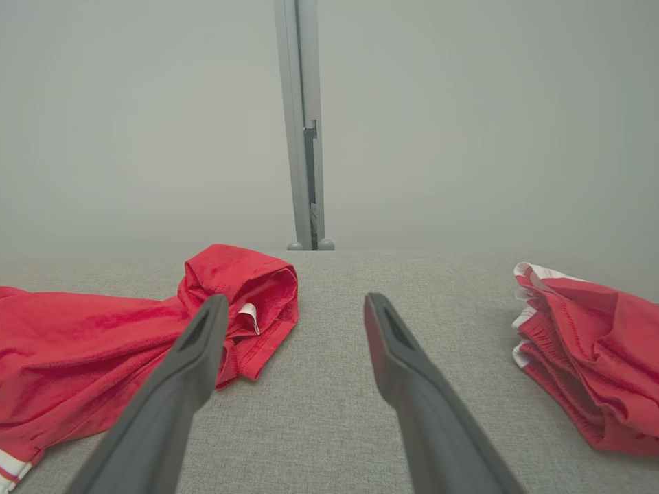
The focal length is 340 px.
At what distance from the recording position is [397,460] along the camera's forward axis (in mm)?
215

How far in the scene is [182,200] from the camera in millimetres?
770

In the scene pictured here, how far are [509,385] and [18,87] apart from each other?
1.00 meters

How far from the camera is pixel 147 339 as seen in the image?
0.25 m

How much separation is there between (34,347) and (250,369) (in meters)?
0.20

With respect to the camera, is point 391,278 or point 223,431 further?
point 391,278

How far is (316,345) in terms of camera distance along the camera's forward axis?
30.4cm

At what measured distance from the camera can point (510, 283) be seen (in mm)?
408

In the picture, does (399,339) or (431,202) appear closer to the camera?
(399,339)

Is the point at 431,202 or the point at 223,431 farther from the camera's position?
the point at 431,202

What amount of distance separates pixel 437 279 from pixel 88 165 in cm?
78.8

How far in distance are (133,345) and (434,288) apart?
31.2 centimetres

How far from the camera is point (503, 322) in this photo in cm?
34.0

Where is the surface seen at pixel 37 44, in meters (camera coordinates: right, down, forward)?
(-0.579, -0.408, 0.623)

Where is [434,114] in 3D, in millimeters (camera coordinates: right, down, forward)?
(196, -250, 684)

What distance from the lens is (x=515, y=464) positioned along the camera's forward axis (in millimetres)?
214

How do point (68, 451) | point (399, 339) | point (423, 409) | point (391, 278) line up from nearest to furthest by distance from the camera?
1. point (423, 409)
2. point (399, 339)
3. point (68, 451)
4. point (391, 278)

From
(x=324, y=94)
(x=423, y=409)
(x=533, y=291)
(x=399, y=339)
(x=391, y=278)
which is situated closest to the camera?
(x=423, y=409)

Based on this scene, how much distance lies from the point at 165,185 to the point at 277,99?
0.32 meters

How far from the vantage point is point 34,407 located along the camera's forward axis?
210mm

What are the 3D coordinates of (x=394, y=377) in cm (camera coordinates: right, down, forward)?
(1.5, 3.1, 8.0)

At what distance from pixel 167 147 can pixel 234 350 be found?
610 mm

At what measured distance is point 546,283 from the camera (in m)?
0.30
